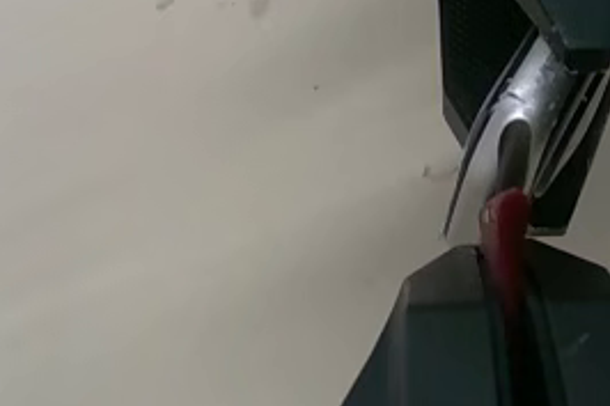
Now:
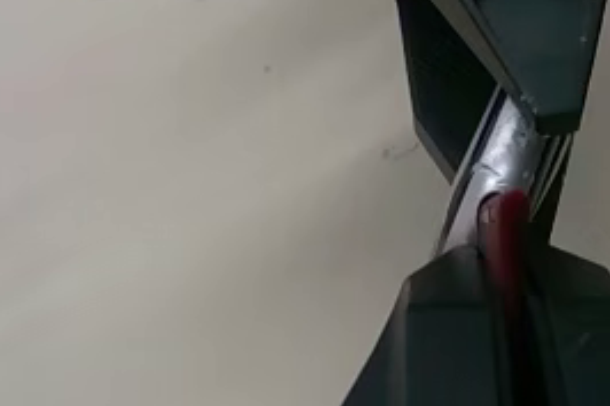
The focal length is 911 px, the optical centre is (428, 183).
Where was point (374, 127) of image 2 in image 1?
[414, 149]
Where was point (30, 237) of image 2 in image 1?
[71, 231]
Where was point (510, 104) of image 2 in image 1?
moved
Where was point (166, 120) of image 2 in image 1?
[212, 129]
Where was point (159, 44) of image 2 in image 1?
[212, 58]
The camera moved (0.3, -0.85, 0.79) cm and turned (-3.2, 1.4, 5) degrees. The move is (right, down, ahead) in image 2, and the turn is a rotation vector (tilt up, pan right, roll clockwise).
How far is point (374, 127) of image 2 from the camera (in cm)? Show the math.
Same point in image 1: (414, 149)
Lens distortion: small
Corrected for the turn = (414, 149) rotated by (3.2, -1.4, -5) degrees = (387, 100)
Shift in y = 100 - 127 = -27 px
Pixels from centre = 100 - 183 = -83 px
Depth = (focal length * move down - pixels from centre * move ahead) / shift = (911 * (-0.85) - (-83) * 0.79) / (-27) = (-774.35 - (-65.57)) / (-27) = -708.78 / (-27) = 26.3 cm
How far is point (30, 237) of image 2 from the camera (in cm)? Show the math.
Same point in image 1: (71, 231)
Lens distortion: small
Corrected for the turn = (71, 231) rotated by (3.2, -1.4, -5) degrees = (49, 212)
Shift in y = 212 - 237 = -25 px
Pixels from centre = 212 - 183 = 29 px
Depth = (focal length * move down - pixels from centre * move ahead) / shift = (911 * (-0.85) - 29 * 0.79) / (-25) = (-774.35 - 22.91) / (-25) = -797.26 / (-25) = 31.9 cm
